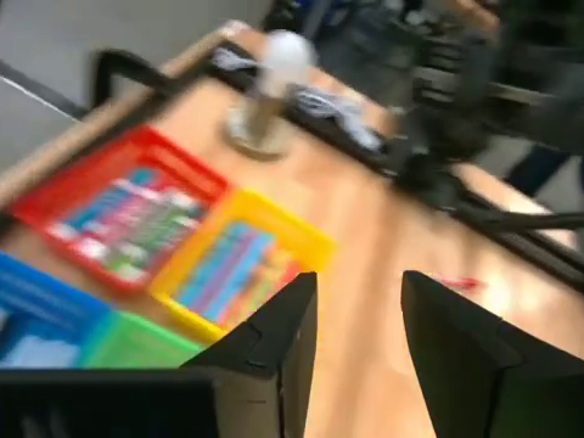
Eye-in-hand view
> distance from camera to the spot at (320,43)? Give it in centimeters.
About 224.5 cm from the camera.
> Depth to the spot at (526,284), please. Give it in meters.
The spot at (526,284) sits about 0.587 m away.
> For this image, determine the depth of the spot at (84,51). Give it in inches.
Roughly 69.5 in from the viewpoint.
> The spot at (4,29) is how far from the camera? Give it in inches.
That's 65.7 in.
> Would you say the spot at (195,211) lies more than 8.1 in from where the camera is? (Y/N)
Y
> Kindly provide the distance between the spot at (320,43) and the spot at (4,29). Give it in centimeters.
Roughly 144.7 cm.
